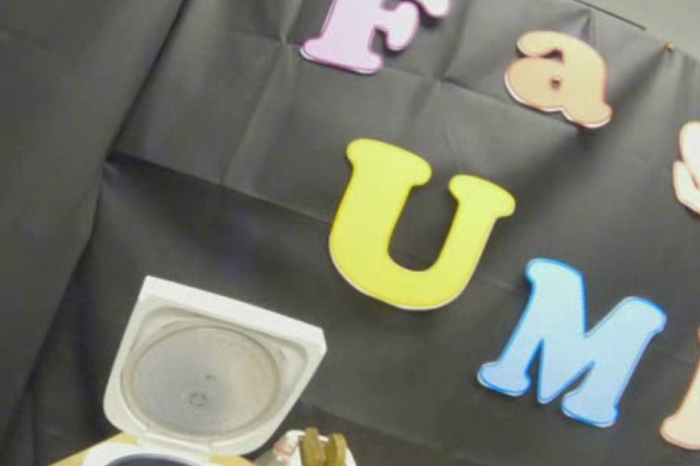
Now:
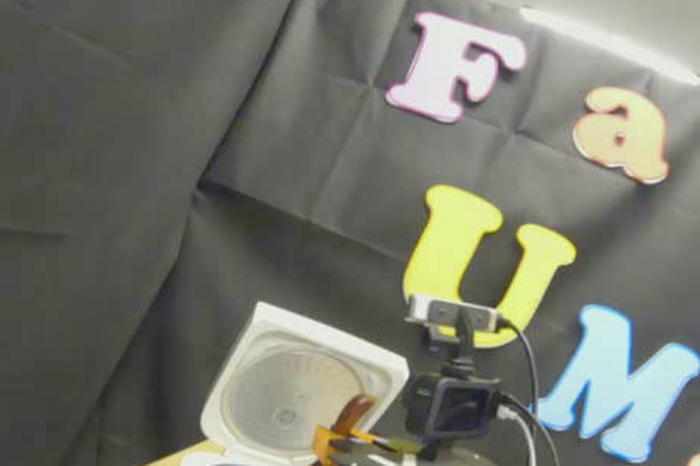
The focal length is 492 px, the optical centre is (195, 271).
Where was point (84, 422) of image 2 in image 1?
[13, 413]
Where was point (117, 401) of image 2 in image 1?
[48, 390]
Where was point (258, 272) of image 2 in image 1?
[175, 244]
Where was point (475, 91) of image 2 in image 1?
[396, 41]
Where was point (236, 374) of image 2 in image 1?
[132, 356]
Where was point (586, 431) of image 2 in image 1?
[544, 395]
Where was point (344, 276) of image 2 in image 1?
[266, 242]
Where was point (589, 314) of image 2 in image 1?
[536, 269]
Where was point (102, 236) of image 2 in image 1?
[6, 220]
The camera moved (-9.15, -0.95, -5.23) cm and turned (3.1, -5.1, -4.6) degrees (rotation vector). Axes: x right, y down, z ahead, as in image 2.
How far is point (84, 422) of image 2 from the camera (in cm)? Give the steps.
In image 1: (13, 413)
Lens distortion: too large to triangulate
Depth by eye ≈ 123.0 cm
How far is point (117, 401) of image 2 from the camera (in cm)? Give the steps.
In image 1: (48, 390)
Lens distortion: too large to triangulate
Depth by eye ≈ 130.1 cm
